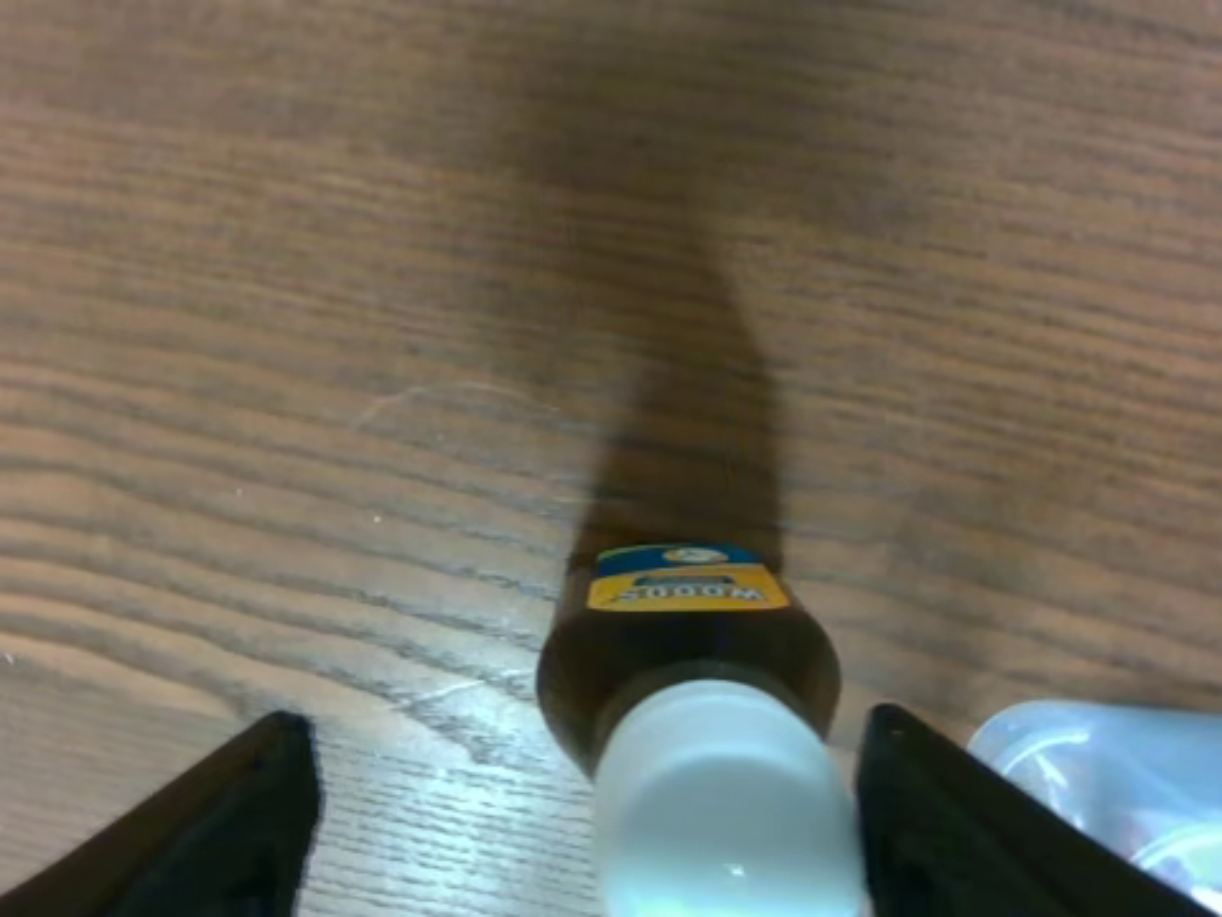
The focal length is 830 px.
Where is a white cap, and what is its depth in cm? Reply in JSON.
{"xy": [726, 839], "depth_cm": 8.1}
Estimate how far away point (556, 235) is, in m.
0.19
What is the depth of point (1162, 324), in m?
0.19
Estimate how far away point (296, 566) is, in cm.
20.4
